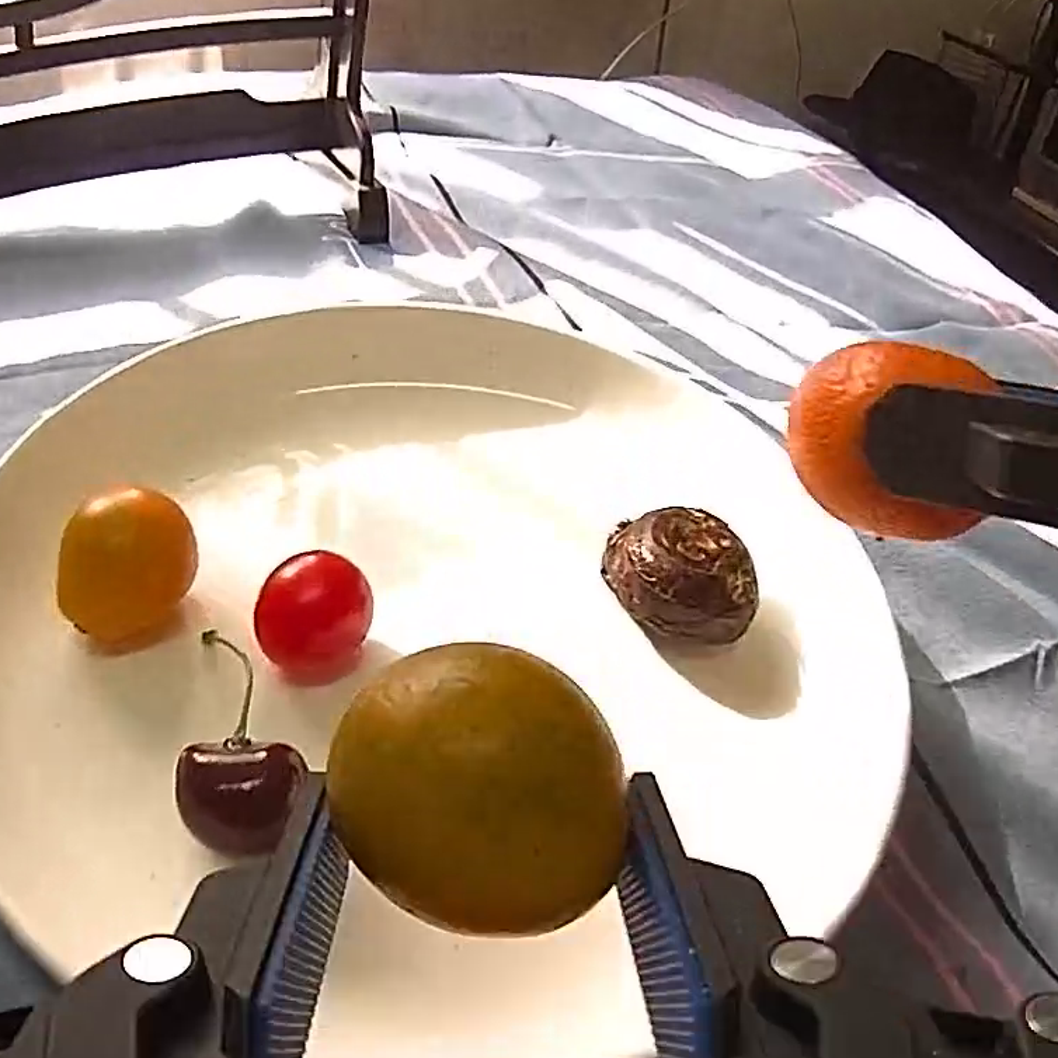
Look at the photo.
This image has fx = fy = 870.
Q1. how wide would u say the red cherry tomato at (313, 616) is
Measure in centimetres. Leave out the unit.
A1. 2.9

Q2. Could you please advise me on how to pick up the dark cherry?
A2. Lift it gently by its stem or with a light grip so the soft flesh isn't bruised.

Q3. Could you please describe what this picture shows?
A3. A gripper holds a green-yellow fruit over a pale plate with a few small fruits on it, while another dark gripper finger or tool is in front of an orange fruit at the right, all on a sunlit, cloth-covered table.

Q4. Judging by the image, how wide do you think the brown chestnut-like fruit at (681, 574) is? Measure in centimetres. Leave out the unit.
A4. 3.9

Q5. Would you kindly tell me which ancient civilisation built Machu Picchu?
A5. The Inca civilisation

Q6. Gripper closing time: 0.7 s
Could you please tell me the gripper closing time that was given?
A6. The gripper closing time is 0.7 s.

